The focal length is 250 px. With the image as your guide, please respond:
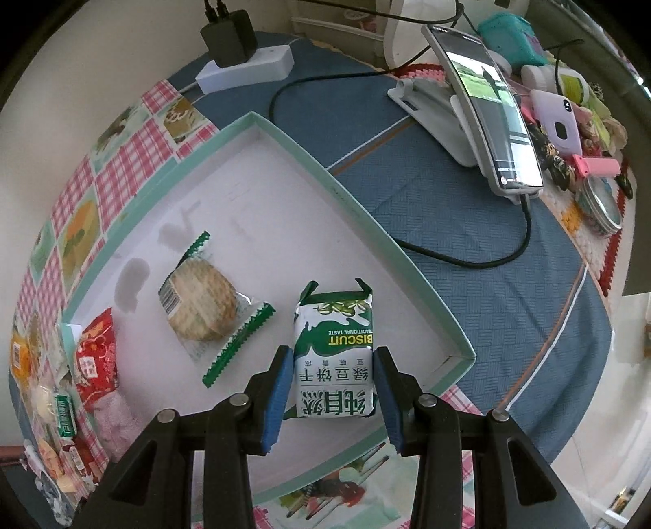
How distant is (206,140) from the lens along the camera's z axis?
192mm

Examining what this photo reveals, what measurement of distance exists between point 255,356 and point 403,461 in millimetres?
118

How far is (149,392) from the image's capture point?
15.2 cm

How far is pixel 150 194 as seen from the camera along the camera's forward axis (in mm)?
155

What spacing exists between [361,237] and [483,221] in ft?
0.308

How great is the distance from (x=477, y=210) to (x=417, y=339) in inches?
4.18

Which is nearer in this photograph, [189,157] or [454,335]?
[454,335]

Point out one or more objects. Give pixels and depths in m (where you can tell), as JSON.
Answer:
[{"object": "red packet", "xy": [96, 362]}, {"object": "power strip", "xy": [244, 69]}, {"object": "stand", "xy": [434, 121], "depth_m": 0.168}]

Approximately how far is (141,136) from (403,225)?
0.335m

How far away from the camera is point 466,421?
0.066 meters

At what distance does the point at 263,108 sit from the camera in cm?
19.5

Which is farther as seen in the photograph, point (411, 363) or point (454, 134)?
point (454, 134)

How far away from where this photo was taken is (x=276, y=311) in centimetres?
15.4

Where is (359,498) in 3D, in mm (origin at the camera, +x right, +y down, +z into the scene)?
(20, 142, 122)

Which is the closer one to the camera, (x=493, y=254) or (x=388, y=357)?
(x=388, y=357)

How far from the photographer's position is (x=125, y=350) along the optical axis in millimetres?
160

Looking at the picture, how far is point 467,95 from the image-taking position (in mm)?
120

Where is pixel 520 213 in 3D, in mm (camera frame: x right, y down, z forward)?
(154, -59, 153)
